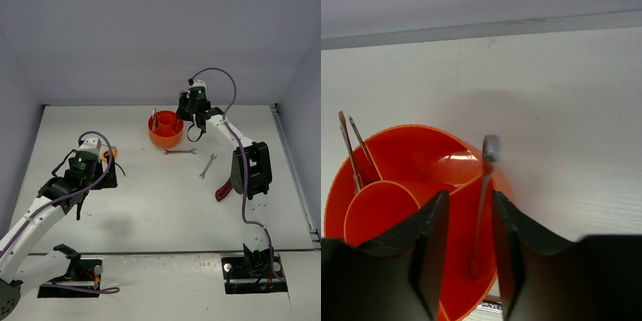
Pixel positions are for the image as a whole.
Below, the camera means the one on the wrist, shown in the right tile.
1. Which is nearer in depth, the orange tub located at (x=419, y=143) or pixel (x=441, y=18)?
The orange tub located at (x=419, y=143).
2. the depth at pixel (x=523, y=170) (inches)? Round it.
10 in.
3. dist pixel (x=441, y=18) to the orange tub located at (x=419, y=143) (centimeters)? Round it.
17 cm.
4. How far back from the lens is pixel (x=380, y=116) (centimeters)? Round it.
32 cm.
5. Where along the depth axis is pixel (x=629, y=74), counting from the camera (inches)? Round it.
10 in.
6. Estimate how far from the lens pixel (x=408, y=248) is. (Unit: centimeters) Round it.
7 cm.
